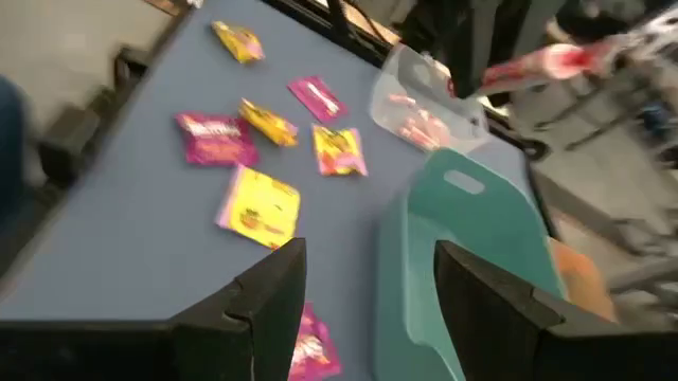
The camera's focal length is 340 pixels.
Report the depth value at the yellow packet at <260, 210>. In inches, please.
14.1 inches
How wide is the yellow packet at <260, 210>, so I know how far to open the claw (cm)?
7.7 centimeters
